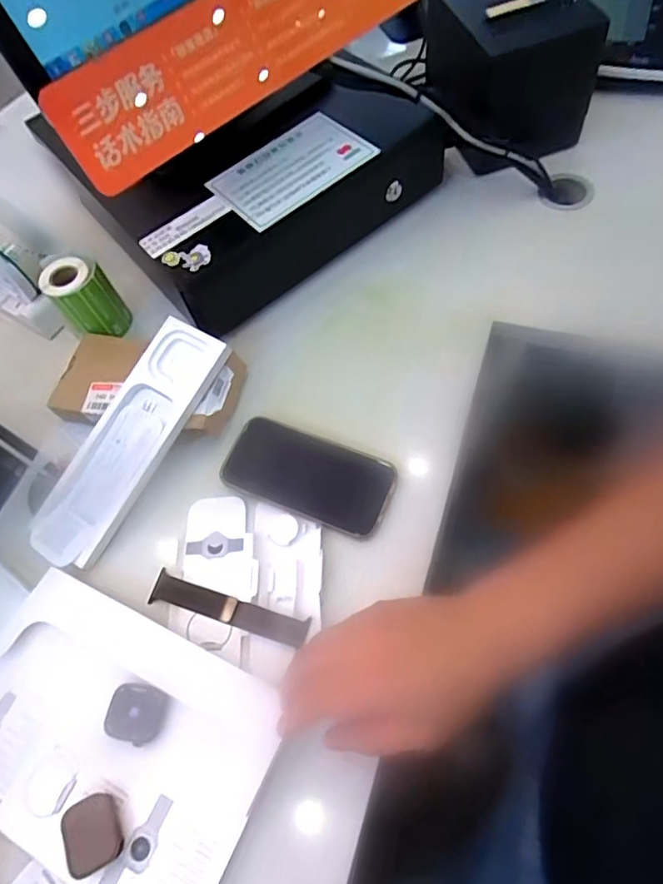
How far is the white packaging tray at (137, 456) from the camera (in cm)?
49.4
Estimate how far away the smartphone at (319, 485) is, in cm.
48.3
